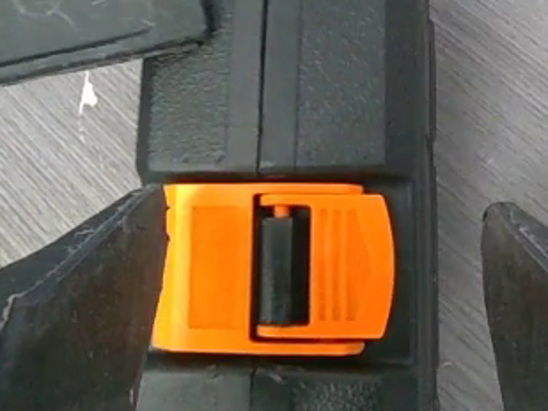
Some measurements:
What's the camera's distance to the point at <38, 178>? 14.4in
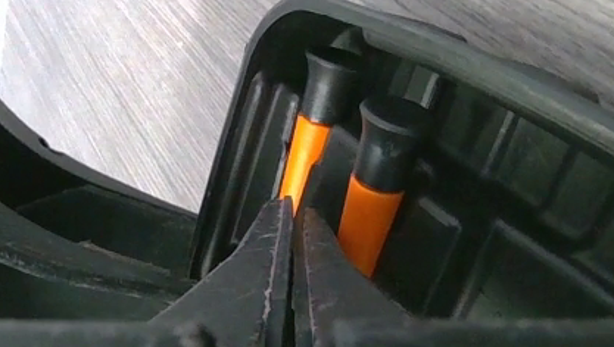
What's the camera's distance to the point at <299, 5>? 5.7in
